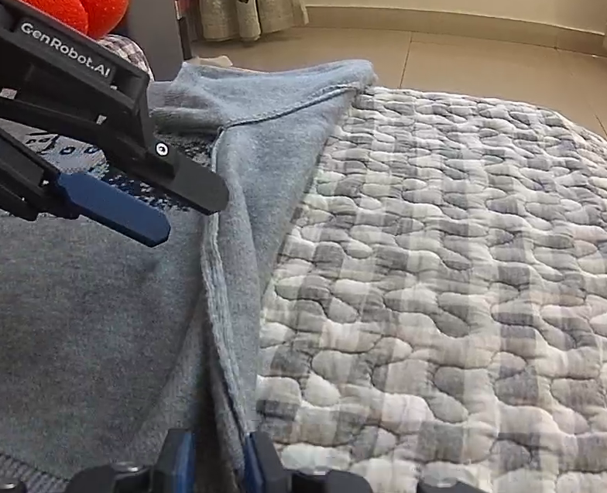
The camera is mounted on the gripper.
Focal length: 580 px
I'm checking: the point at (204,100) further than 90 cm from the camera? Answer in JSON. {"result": false}
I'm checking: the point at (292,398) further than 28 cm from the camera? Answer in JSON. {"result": false}
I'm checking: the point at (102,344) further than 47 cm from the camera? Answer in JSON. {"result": false}
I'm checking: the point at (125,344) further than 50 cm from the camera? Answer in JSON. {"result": false}
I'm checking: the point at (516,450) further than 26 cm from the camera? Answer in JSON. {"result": false}
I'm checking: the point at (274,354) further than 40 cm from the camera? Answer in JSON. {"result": false}
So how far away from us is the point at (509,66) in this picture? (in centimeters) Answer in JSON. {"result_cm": 180.7}
